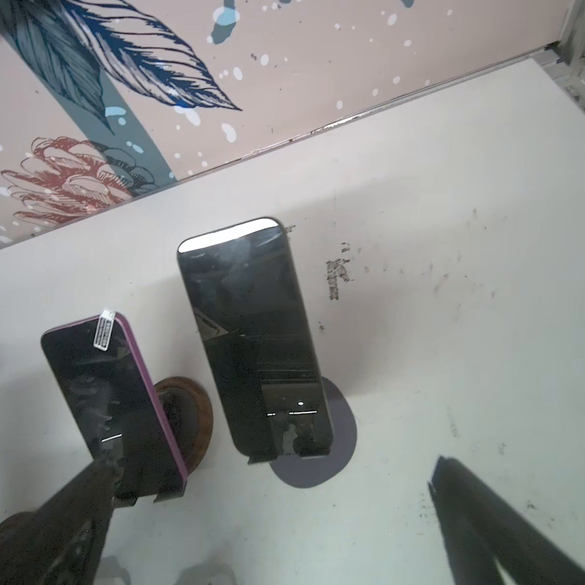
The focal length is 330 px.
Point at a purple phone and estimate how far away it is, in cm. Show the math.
Location: (90, 350)
Endpoints: (79, 321), (149, 494)
Apparent size = √((149 - 79)² + (494 - 321)²) = 187 px
Real size ≈ 14.3 cm
Distance from the camera = focal length × real size / apparent size = 330 × 14.3 / 187 = 25.2 cm
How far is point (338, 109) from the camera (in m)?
0.474
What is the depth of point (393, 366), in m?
0.286
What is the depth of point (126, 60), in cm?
41.2
